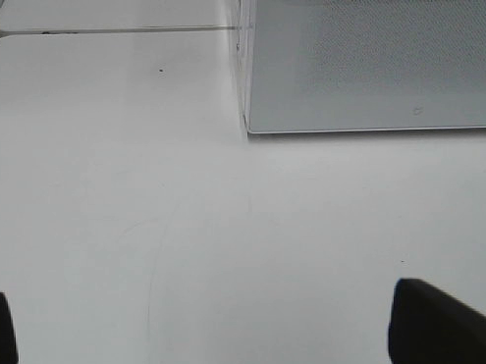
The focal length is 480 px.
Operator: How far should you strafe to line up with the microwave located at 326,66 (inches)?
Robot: Close to 4.8 in to the right.
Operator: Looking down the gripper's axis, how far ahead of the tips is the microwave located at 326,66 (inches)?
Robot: Close to 14.7 in.
